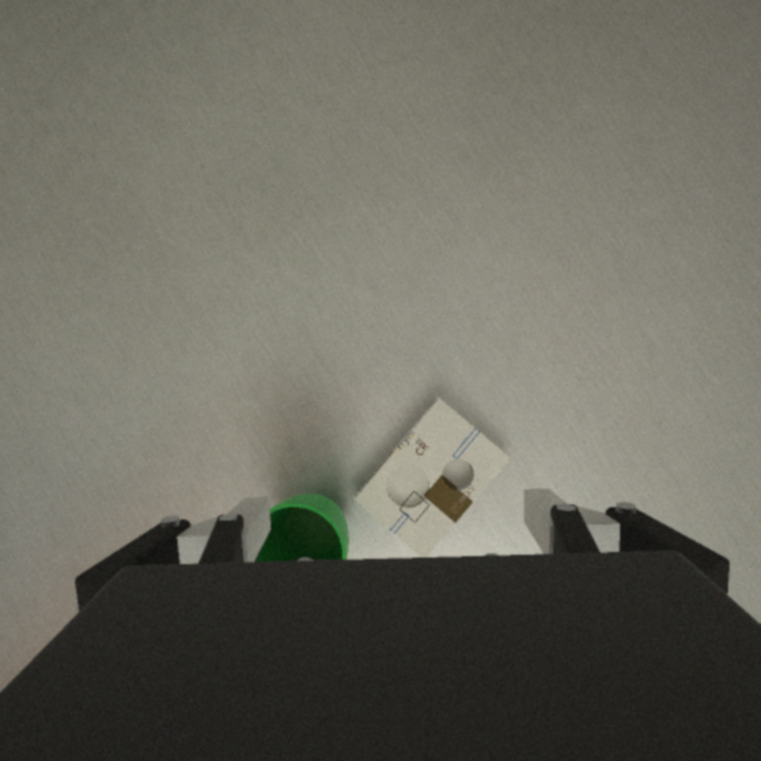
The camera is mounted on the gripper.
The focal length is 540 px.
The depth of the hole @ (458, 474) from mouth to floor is 8 millimetres.
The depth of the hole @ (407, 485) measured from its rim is 4 millimetres.
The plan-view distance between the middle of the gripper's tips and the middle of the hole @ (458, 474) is 37 millimetres.
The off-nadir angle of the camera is 3 deg.
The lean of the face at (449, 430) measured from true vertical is 90 deg.
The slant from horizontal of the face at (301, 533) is 0 deg.
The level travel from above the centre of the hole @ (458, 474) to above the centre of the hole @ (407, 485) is 29 millimetres.
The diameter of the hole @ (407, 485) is 25 millimetres.
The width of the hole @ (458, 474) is 18 millimetres.
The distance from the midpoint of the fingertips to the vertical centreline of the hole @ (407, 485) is 16 millimetres.
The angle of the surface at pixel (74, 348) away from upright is 90 deg.
